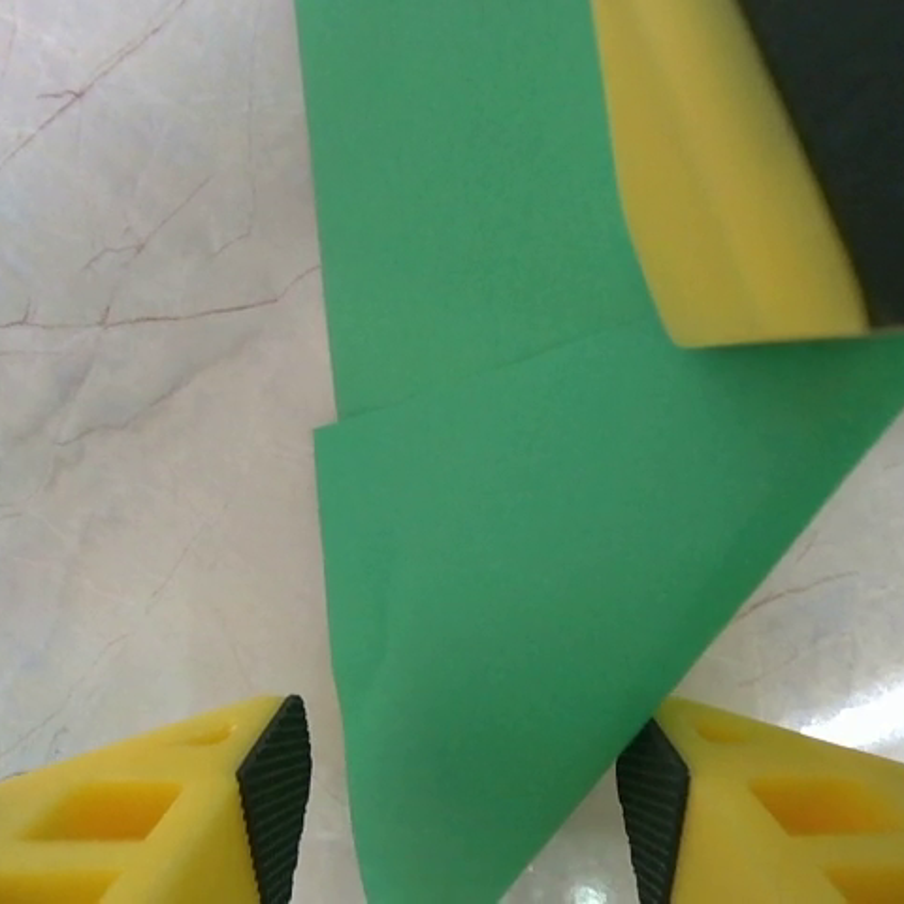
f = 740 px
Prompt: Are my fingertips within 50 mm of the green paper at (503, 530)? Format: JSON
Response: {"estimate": true}

